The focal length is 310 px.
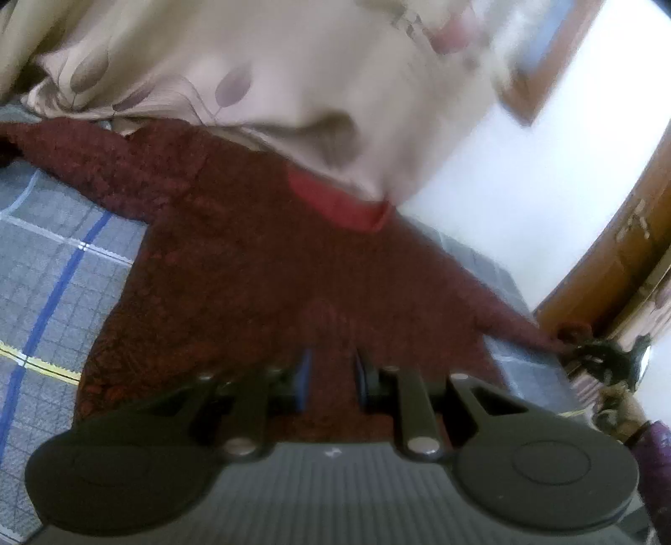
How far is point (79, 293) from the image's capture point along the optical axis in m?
0.16

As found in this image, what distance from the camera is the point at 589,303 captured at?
0.82m

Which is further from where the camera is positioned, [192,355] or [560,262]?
[560,262]

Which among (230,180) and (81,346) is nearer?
(81,346)

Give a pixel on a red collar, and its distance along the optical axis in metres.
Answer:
(336,201), 0.444 metres

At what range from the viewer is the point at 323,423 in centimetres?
18.0

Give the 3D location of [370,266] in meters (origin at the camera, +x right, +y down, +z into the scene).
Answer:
(0.042, -0.011, 0.338)

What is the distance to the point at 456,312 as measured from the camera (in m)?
0.38

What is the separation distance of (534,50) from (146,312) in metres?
0.71

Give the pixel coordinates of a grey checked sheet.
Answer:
(55, 268)

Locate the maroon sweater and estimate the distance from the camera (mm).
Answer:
(260, 260), 259 mm

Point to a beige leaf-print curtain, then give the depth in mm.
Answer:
[189,71], 367 mm

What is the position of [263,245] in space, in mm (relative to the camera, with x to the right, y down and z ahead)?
(-62, -28, 277)

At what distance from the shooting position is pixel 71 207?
200 millimetres

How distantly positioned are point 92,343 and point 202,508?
168 millimetres

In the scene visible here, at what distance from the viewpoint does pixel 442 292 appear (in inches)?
14.97

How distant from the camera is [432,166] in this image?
50.0cm

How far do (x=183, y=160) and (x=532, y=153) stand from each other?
64.4 cm

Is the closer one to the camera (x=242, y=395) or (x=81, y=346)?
(x=242, y=395)

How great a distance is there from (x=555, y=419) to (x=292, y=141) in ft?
1.65

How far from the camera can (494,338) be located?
1.407 feet
